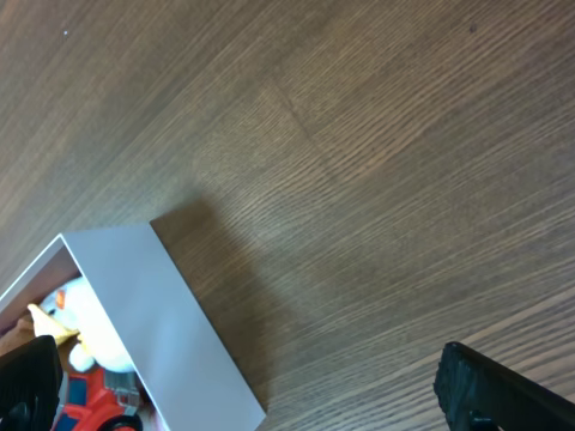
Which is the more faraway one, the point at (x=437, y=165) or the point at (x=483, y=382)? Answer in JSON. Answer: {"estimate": "point at (x=437, y=165)"}
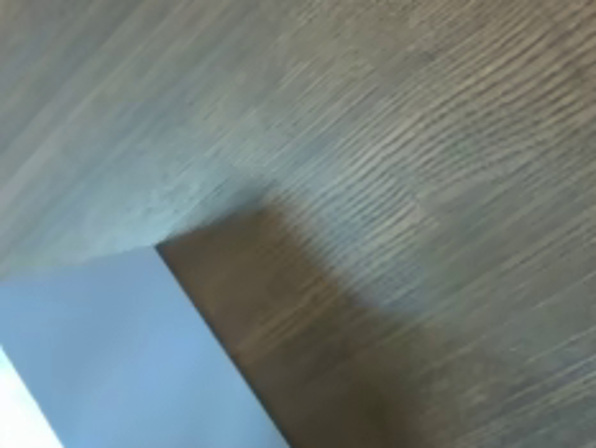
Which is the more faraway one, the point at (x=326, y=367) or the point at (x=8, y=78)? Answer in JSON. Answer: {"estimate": "point at (x=8, y=78)"}
